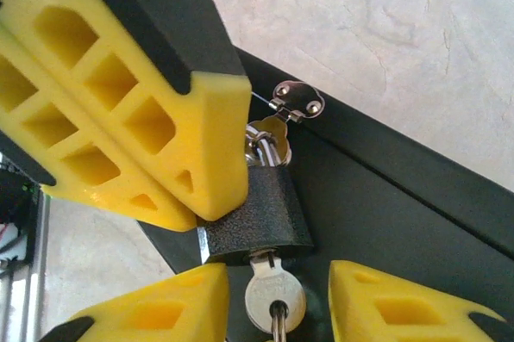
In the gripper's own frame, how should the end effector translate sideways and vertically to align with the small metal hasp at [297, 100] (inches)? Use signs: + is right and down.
0.3, -1.4
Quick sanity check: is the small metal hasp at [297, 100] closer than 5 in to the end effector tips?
Yes.
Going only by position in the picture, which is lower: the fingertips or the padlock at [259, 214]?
The fingertips.
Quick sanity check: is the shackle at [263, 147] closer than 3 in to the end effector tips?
Yes.
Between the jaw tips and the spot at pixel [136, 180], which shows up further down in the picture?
The jaw tips.
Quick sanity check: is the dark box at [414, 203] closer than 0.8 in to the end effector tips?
No.
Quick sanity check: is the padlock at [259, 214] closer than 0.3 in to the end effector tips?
No.
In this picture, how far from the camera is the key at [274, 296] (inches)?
3.6
